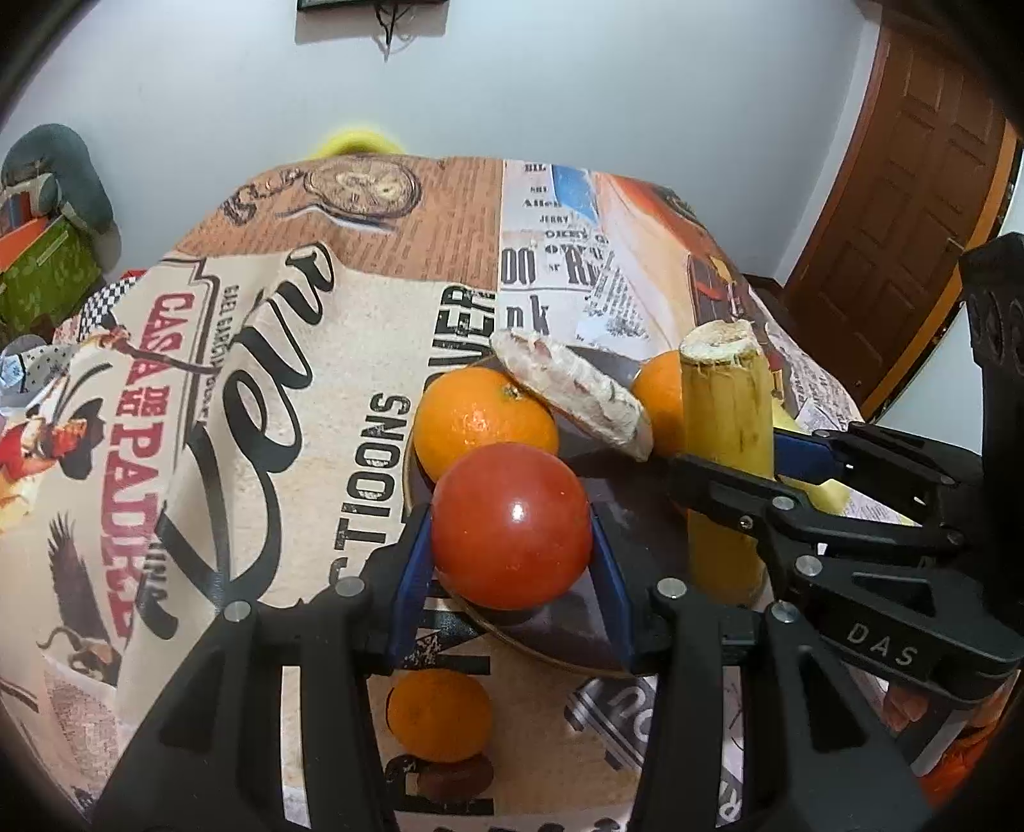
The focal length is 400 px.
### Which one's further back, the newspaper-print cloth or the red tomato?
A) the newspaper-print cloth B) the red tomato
A

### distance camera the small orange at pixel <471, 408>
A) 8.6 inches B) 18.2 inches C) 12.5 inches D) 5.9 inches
D

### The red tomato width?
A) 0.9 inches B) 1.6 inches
B

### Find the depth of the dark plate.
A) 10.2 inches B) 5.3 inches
B

